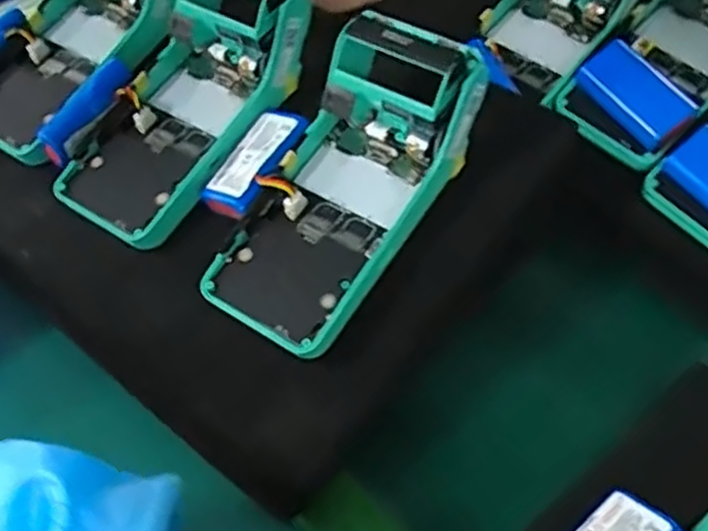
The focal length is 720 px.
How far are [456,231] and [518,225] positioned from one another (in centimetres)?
6.3

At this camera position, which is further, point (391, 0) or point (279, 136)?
point (391, 0)

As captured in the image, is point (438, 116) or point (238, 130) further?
point (238, 130)

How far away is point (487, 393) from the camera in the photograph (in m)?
0.415

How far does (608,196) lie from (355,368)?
19.6cm

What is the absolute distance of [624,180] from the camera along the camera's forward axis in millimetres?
442

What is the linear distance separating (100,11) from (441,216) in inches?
10.38

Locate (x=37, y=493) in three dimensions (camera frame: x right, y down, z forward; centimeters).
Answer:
(-9.5, 6.9, 21.0)

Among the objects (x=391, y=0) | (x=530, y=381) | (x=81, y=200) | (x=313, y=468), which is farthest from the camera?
(x=391, y=0)

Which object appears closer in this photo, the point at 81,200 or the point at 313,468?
the point at 313,468

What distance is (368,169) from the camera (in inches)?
15.45

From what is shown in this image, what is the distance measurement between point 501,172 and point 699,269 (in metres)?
0.159

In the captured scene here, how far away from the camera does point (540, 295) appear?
0.443 metres

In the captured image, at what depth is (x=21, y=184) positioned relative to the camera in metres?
0.414

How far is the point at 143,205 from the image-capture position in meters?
0.383

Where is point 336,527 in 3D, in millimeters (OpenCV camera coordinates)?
(-9, 130, 357)

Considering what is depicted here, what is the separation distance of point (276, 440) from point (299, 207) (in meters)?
0.121

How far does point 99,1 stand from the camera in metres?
0.455

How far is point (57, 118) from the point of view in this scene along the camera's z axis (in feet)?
1.306

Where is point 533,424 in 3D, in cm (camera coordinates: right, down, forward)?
(10.3, 9.2, 42.4)

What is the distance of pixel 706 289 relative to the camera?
0.462 m

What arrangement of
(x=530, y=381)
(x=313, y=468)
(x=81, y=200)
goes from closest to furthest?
(x=313, y=468) → (x=81, y=200) → (x=530, y=381)

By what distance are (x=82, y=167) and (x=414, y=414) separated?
231 mm
